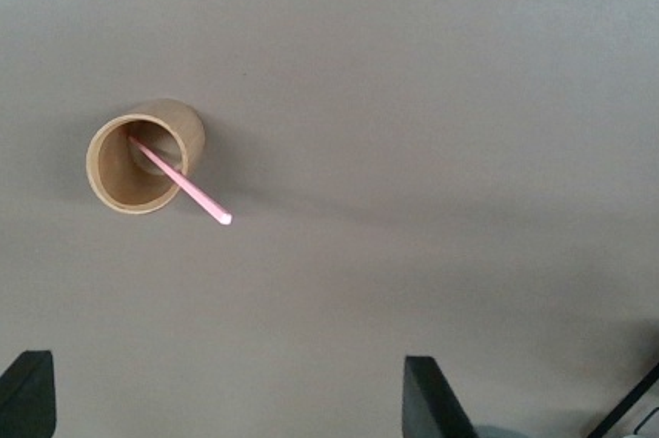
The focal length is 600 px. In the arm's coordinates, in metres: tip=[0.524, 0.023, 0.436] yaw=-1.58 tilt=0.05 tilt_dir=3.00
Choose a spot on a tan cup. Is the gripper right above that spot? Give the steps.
Tan cup: pixel (127, 180)
Going straight down, the gripper lands at: (260, 139)
Error right in the picture ≈ -0.120 m
Error up in the picture ≈ -0.026 m
Picture right, in the arm's axes = (cos(yaw), sin(yaw)) = (cos(-1.58), sin(-1.58)) = (-0.009, -1.000)
Picture up, in the arm's axes = (-sin(yaw), cos(yaw)) = (1.000, -0.009)
Move = error right · picture right + error up · picture up = -0.120 · (-0.009, -1.000) + (-0.026) · (1.000, -0.009) = (-0.025, 0.120) m
Goal = tip + move = (0.524, 0.023) + (-0.025, 0.120) = (0.499, 0.143) m
Length of the move = √((-0.025)² + 0.120²) = 0.123 m
Lined up (within 0.02 m)? 0.123 ≥ 0.02, so no
